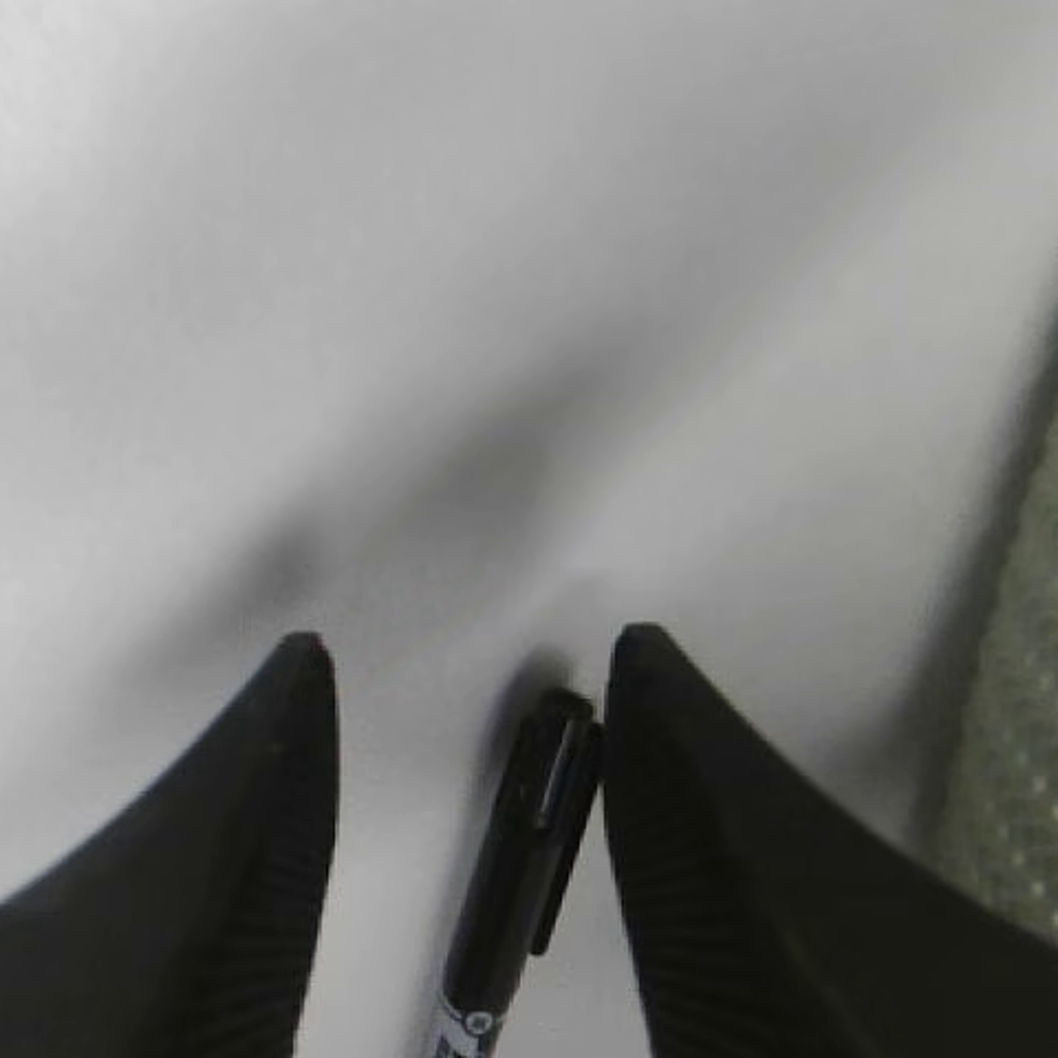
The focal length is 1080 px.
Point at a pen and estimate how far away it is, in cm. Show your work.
Pixel: (541, 810)
Opposite edges: (476, 867), (563, 894)
Span in the image = sqrt((563 - 476)^2 + (894 - 867)^2) = 91 px
Physical span ≈ 1.2 cm
Distance from the camera = focal length * physical span / span in the image = 1080 * 1.2 / 91 = 14.2 cm
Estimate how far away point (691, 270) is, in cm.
12.4
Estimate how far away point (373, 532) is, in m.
0.131
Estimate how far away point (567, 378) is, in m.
0.127
